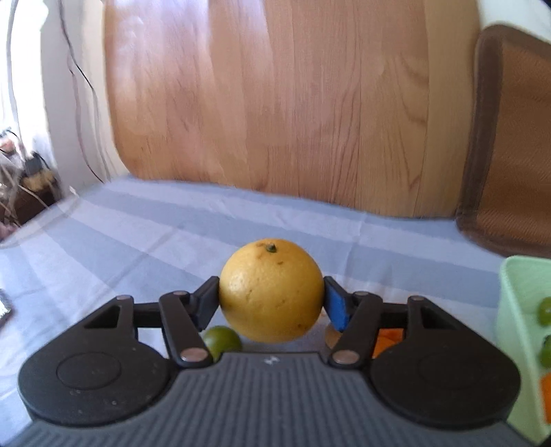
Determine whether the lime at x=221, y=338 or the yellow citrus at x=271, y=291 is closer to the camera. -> The yellow citrus, by the look of it.
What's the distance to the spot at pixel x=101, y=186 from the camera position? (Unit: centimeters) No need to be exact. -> Depth: 50 cm.
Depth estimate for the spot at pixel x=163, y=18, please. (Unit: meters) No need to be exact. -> It's 0.33 m away.
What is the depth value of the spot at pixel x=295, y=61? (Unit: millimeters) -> 293 mm, roughly.
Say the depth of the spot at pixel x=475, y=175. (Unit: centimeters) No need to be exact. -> It's roughly 26 cm from the lens.
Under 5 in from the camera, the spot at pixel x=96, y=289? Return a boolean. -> False
